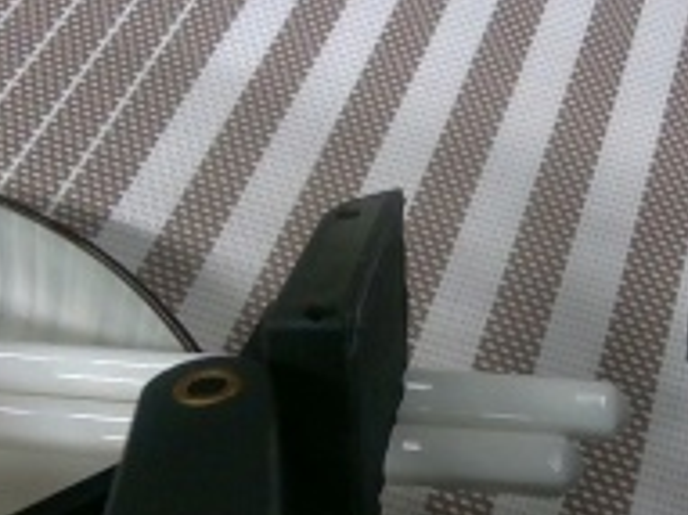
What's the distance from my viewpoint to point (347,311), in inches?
3.0
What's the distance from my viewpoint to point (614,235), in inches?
6.1
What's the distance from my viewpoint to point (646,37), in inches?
6.9
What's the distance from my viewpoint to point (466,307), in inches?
5.9
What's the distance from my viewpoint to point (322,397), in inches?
3.0
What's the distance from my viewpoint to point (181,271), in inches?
6.3
